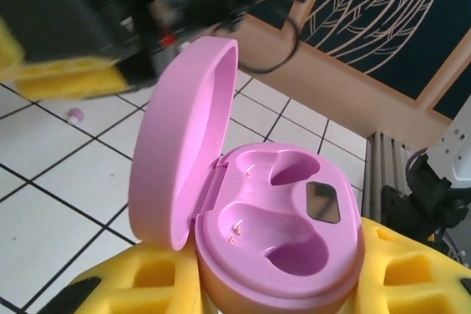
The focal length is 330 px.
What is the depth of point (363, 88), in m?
0.777
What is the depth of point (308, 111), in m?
0.750
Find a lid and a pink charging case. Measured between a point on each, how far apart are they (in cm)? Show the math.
Lid: at (182, 132), depth ≈ 6.2 cm
Pink charging case: at (270, 210), depth ≈ 7.8 cm
Offset in the image plane ≈ 2.5 cm
Depth offset = 7.8 − 6.2 = 1.6 cm
Distance = √(offset in the image plane² + depth offset²) = √(2.5² + 1.6²) = 3.0 cm
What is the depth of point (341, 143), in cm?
69.8
